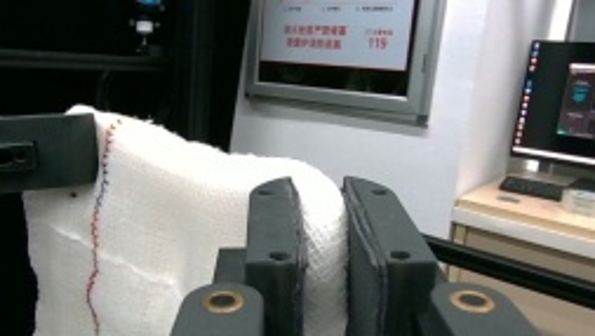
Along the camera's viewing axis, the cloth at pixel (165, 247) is 0.5 feet out.
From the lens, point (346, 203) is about 0.4 feet away.
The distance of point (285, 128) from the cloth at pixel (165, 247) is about 4.9 feet.
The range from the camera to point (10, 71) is 3.9 feet.
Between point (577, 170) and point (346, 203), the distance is 5.8 feet.
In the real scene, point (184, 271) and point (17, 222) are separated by 5.1 feet, point to point.
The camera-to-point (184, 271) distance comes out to 0.5 feet.
